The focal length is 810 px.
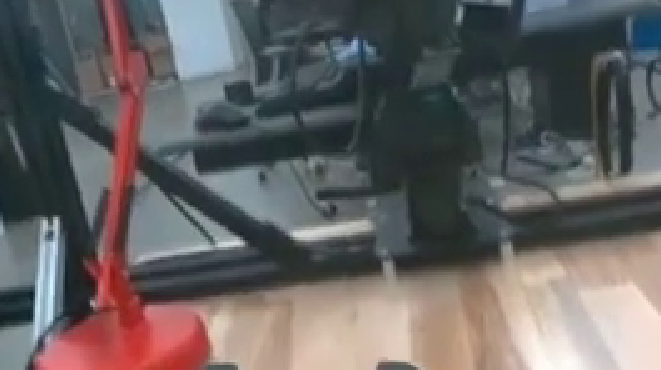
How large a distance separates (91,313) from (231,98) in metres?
0.812

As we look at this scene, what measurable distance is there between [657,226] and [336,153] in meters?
0.615

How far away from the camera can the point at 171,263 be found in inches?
33.84

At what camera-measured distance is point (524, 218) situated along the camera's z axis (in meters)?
0.792

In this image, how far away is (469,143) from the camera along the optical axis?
0.750m

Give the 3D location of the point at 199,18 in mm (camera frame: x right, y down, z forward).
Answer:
(-792, -979, 4894)

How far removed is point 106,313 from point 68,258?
7.6cm

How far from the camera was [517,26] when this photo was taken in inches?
23.89

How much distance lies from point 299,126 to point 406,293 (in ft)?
2.067

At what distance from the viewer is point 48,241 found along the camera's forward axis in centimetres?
76.5

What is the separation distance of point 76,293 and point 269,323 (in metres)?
0.194

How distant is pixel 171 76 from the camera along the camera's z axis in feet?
15.646

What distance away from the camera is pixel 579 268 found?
70.2 cm

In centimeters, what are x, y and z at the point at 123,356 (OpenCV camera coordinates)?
(-16.4, 13.6, 62.5)

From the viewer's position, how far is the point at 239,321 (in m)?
0.721

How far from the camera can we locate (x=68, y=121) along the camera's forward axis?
761mm

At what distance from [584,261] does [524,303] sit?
94 millimetres

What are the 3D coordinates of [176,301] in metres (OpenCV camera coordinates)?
(-0.155, 0.117, 0.800)
